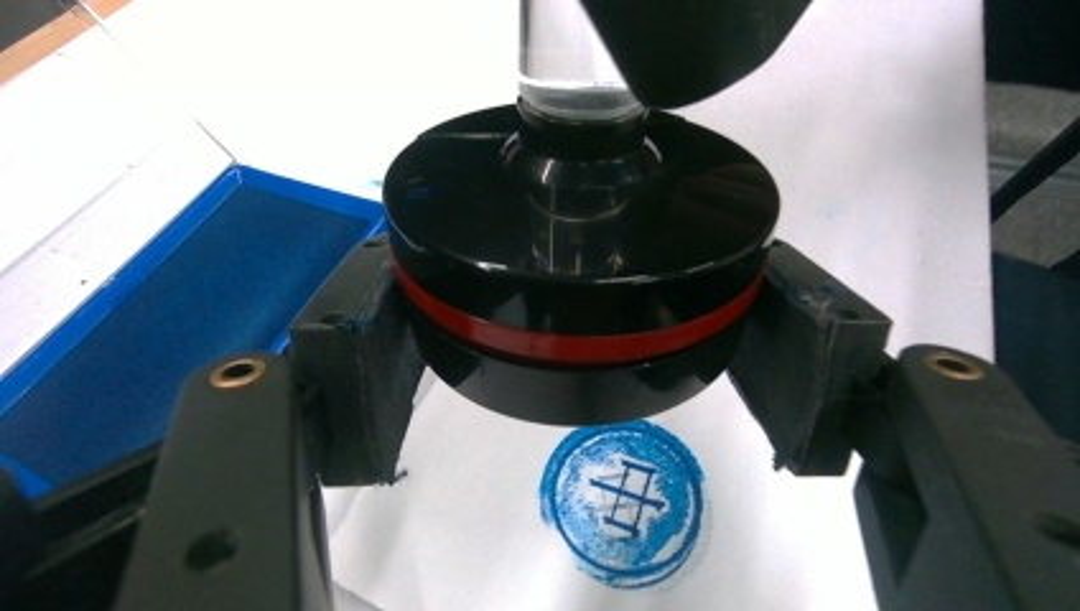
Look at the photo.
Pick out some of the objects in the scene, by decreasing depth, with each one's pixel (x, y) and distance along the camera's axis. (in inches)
- white paper sheet: [867, 120], 8.9 in
- blue ink pad: [230, 273], 7.7 in
- blue ink pad: [625, 500], 5.9 in

